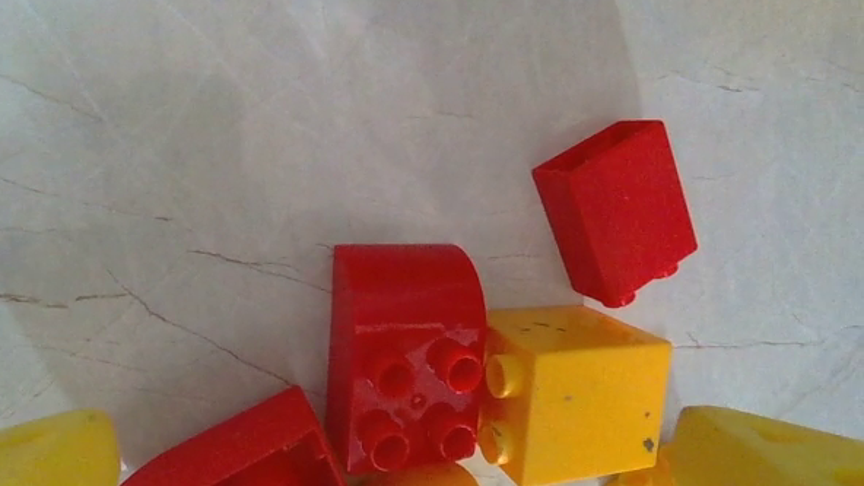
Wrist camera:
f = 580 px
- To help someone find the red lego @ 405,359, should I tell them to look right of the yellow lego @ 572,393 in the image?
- No
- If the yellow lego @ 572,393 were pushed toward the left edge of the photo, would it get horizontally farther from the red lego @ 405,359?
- No
